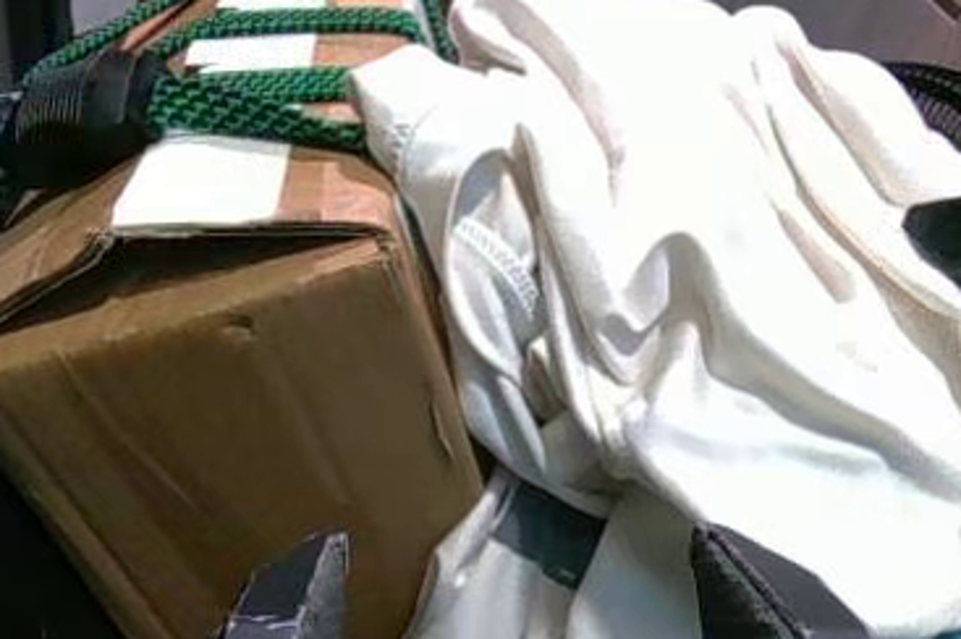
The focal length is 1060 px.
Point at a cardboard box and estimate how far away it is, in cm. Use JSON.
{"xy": [197, 370], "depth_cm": 22.7}
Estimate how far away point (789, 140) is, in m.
0.249
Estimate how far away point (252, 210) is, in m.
0.221
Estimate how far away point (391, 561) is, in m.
0.264
